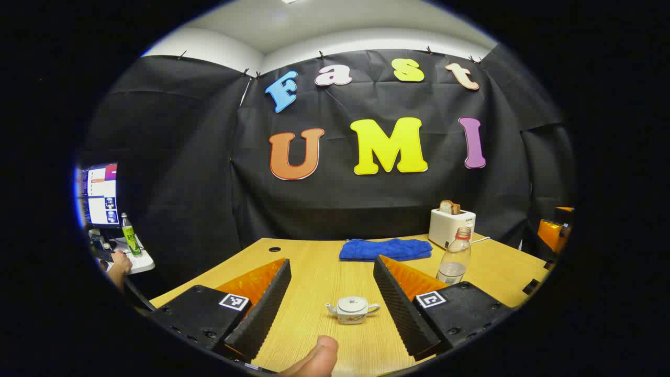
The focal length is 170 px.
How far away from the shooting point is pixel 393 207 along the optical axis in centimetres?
70.6

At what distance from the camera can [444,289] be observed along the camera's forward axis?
6.2 centimetres

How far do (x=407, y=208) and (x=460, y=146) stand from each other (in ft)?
1.494

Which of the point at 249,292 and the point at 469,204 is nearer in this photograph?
the point at 249,292

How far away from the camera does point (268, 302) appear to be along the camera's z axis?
74mm

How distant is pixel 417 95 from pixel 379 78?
256 millimetres

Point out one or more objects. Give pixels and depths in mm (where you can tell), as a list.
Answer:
- blue cloth (386,250): 556 mm
- teapot (351,309)
- screen (98,194)
- table (314,273): 459 mm
- green bottle (130,236)
- toaster (450,226): 493 mm

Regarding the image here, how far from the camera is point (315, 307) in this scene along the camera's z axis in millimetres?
291

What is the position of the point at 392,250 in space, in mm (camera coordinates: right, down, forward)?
(212, 248, 544)

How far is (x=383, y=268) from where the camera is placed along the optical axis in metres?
0.116

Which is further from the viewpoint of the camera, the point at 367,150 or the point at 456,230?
the point at 367,150

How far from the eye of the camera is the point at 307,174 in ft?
2.587

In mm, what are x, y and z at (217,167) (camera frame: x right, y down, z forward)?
(-638, -139, 736)

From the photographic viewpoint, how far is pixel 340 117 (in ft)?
2.564

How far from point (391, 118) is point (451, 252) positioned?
0.724m

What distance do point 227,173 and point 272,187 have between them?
12.12 inches

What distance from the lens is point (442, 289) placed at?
0.205 ft
